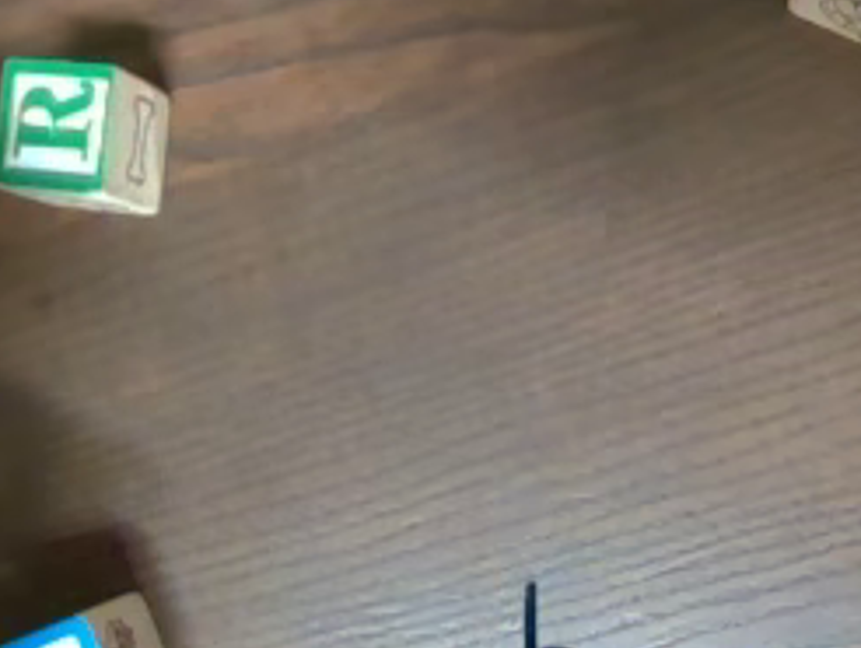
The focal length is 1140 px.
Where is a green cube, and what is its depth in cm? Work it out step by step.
Position in the image: (78, 110)
Edge pixels: (73, 203), (91, 64)
Size in the image = √((91 - 73)² + (203 - 64)²) = 140 px
Actual size ≈ 3.2 cm
Distance = focal length · actual size / size in the image = 1140 · 3.2 / 140 = 26.1 cm
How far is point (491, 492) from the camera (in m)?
0.271
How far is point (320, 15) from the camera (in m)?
0.281
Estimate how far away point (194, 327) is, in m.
0.282
